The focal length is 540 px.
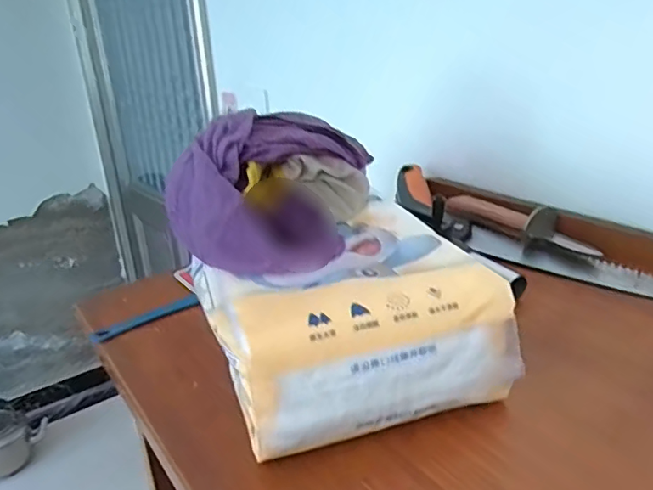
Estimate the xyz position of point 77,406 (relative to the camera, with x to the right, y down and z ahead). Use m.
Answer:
(-0.984, 0.638, 2.122)

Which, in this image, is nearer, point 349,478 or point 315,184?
point 349,478

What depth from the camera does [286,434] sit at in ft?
0.937

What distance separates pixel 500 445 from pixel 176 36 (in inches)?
54.08

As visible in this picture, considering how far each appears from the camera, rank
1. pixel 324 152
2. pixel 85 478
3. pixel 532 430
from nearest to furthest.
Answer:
pixel 532 430, pixel 324 152, pixel 85 478

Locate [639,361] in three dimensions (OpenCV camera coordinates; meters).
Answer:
(0.210, 0.078, 0.372)

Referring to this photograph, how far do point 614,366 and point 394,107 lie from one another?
106.3 cm

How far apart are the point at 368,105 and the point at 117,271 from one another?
4.185ft

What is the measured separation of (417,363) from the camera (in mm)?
300

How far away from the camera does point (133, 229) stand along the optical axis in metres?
2.032

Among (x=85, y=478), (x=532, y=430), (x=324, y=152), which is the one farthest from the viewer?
(x=85, y=478)

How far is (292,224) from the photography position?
385 millimetres

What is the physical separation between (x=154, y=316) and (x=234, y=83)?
30.09 inches

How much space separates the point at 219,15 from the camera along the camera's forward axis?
1.072 m

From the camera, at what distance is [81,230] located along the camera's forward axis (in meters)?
2.001

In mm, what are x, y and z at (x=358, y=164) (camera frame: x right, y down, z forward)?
(25, -62, 422)

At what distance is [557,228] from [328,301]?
0.326 m

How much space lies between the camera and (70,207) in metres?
1.928

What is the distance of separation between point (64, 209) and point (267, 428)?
188.3cm

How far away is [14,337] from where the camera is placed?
1.953m

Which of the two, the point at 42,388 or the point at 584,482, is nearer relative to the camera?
the point at 584,482

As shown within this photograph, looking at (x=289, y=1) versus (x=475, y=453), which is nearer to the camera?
(x=475, y=453)

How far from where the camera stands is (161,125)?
157.3 centimetres
